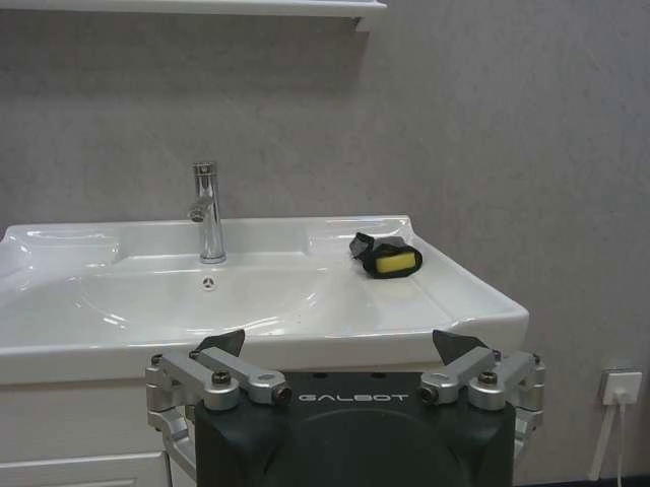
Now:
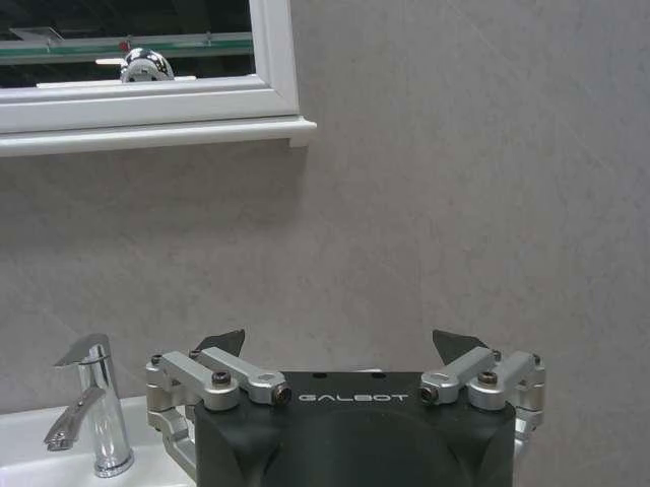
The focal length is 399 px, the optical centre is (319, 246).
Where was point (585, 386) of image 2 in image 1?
[560, 248]
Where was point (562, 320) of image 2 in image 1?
[549, 194]
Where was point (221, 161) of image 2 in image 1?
[303, 38]
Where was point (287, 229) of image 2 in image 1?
[348, 99]
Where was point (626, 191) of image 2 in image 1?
[616, 93]
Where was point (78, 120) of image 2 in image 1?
out of view
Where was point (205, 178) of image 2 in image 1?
[289, 50]
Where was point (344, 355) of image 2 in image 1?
[381, 204]
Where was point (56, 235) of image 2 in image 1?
[172, 86]
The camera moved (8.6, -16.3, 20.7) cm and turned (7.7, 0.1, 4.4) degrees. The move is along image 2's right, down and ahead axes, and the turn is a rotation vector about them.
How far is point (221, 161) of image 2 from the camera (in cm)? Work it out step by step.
Same point in image 1: (303, 38)
Lens distortion: small
Without the rotation = (303, 38) rotated by (-7.7, -0.1, -4.4) degrees = (290, 104)
Parallax in x = 290 - 221 = 69 px
Pixels from centre = 290 - 319 = -29 px
Depth = (focal length * move right - pixels from centre * move ahead) / parallax = (399 * 8.6 - (-29) * 20.7) / 69 = (3431.4 - (-600.3)) / 69 = 4031.7 / 69 = 58.4 cm
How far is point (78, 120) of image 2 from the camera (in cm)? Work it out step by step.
Same point in image 1: out of view, so can't triangulate
Depth ~ 45.7 cm
